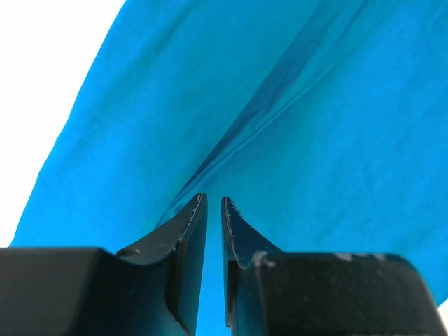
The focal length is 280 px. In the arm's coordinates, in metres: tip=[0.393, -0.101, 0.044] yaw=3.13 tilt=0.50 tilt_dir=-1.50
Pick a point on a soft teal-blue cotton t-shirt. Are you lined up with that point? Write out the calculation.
Soft teal-blue cotton t-shirt: at (301, 110)
Spot straight below the gripper: (217, 181)
Error right in the picture ≈ 0.047 m
Error up in the picture ≈ 0.046 m
Picture right, in the arm's axes = (cos(yaw), sin(yaw)) = (cos(3.13), sin(3.13)) = (-1.000, 0.012)
Picture up, in the arm's axes = (-sin(yaw), cos(yaw)) = (-0.012, -1.000)
Move = error right * picture right + error up * picture up = 0.047 * (-1.000, 0.012) + 0.046 * (-0.012, -1.000) = (-0.048, -0.045) m
Goal = tip + move = (0.393, -0.101) + (-0.048, -0.045) = (0.345, -0.146) m
Length of the move = sqrt((-0.048)^2 + (-0.045)^2) = 0.066 m
Lined up (within 0.02 m)? 0.066 >= 0.02, so no
